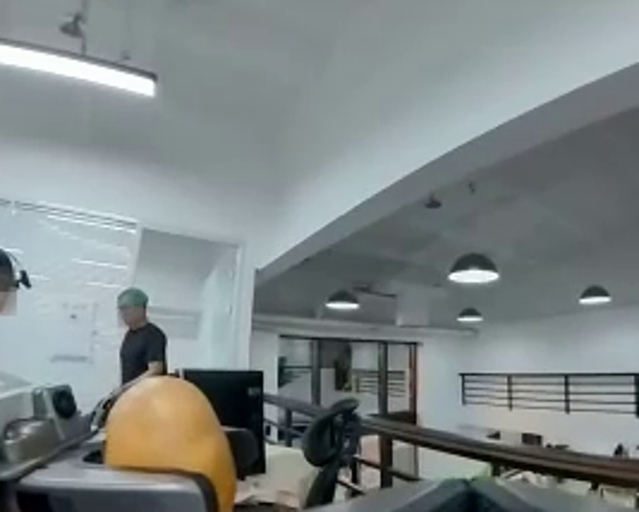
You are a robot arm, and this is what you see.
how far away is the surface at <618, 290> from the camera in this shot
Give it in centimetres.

478.9

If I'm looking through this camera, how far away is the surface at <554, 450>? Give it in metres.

0.832

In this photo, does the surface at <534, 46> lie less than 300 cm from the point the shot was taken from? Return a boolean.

true

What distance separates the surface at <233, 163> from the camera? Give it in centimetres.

381.3

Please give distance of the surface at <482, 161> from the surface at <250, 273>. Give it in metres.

2.623

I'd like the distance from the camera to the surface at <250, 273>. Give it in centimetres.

362.0

